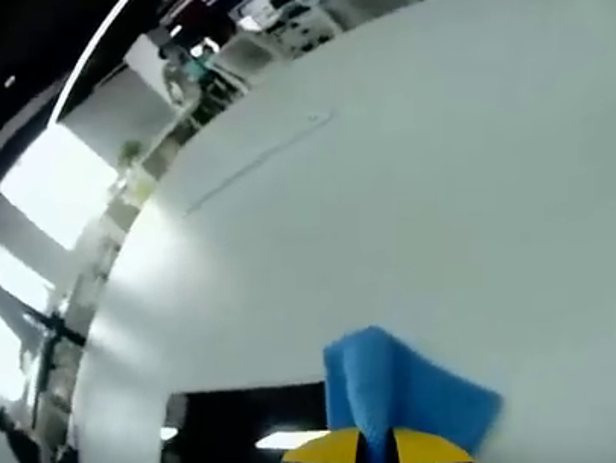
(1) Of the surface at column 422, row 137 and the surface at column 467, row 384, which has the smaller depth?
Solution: The surface at column 467, row 384.
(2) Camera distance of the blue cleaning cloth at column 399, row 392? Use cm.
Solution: 10.9 cm.
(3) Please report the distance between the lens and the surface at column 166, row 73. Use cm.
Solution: 359.8 cm.
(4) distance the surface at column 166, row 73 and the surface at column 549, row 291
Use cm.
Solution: 456.4 cm.
